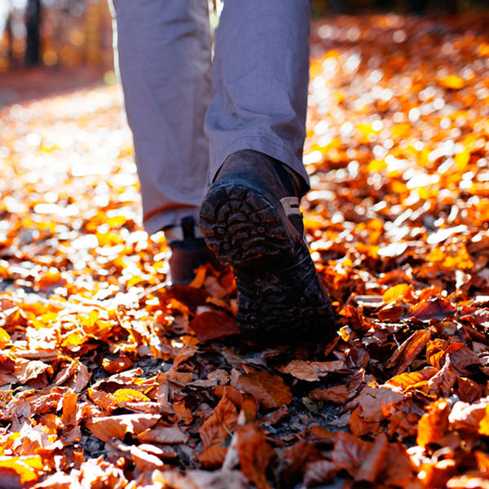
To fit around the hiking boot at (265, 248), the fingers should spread 10.3 cm.
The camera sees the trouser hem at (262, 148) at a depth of 94.0 cm.
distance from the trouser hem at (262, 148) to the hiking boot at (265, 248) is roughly 12.4 cm
